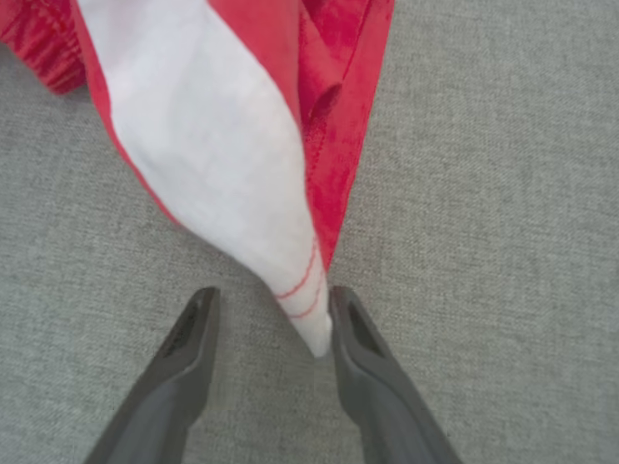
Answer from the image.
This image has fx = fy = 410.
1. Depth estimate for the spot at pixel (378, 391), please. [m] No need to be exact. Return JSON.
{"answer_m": 0.07}
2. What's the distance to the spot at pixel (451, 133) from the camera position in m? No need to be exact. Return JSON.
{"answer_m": 0.13}
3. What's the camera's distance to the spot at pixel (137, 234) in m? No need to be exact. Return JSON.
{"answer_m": 0.11}
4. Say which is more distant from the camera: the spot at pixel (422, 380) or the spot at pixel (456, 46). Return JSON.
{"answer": "spot at pixel (456, 46)"}
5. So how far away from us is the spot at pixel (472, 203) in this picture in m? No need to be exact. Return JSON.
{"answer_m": 0.12}
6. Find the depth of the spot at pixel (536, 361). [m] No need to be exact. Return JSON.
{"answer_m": 0.11}
